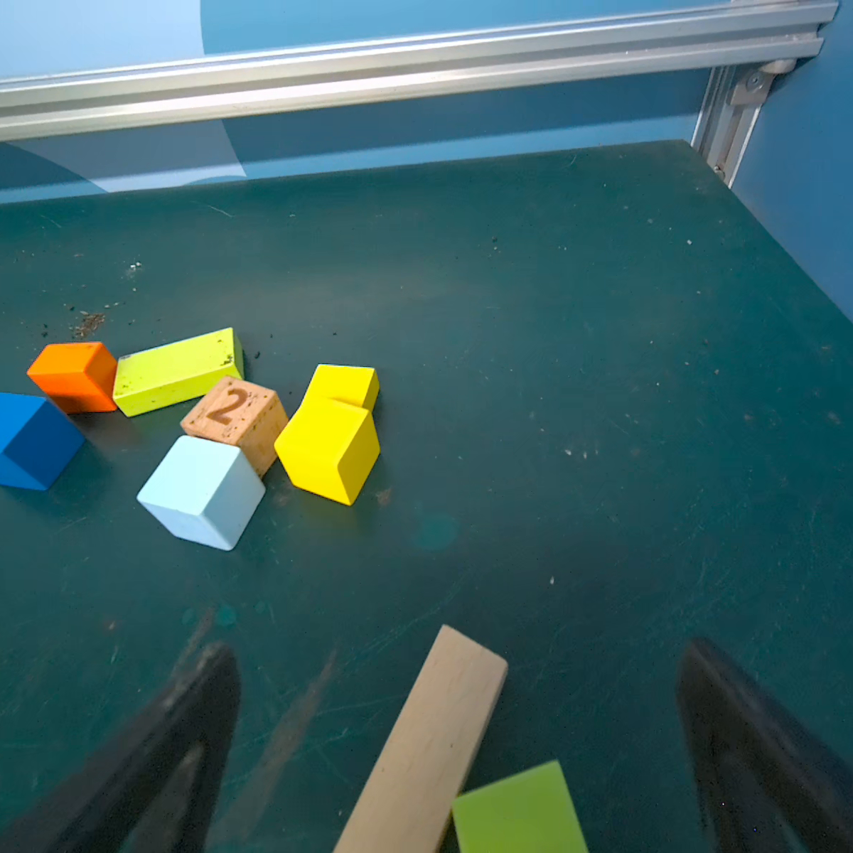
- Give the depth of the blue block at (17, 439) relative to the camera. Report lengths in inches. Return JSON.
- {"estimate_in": 8.2}
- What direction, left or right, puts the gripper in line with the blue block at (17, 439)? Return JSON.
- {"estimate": "left"}
